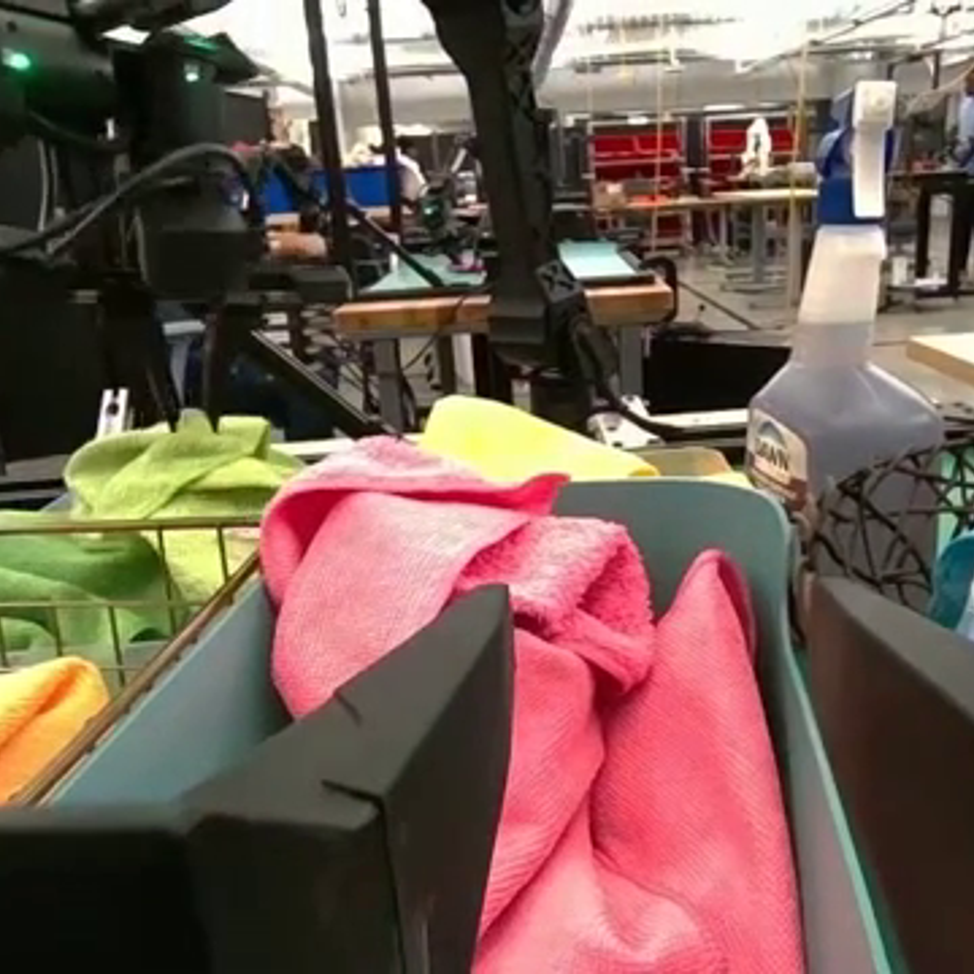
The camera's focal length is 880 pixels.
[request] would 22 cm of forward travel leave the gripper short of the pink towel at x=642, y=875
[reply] No
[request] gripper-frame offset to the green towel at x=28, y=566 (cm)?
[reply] Measured from the fingertips in the tool frame, the green towel at x=28, y=566 lies 24.1 cm to the left, 10.5 cm down and 24.0 cm forward.
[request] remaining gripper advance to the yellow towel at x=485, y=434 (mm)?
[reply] Approximately 406 mm.
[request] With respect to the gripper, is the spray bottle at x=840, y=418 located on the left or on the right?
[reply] Looks like right.
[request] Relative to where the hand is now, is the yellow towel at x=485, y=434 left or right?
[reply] Confirmed: left.
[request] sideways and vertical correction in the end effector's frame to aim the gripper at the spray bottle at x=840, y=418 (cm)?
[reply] The alignment correction needed for the spray bottle at x=840, y=418 in the tool frame is 12.3 cm to the right and 6.4 cm down.
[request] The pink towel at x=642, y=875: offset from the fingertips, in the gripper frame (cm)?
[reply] The fingertips will meet the pink towel at x=642, y=875 after a gripper-frame move of 1.2 cm to the right, 15.6 cm down and 12.2 cm forward.
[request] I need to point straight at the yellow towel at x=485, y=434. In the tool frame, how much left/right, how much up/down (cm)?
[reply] In the gripper frame, pointing the fingers straight at the yellow towel at x=485, y=434 calls for a shift of 6.1 cm to the left and 9.6 cm down.
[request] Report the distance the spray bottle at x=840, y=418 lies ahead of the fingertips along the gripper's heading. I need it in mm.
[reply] About 327 mm along the axis.
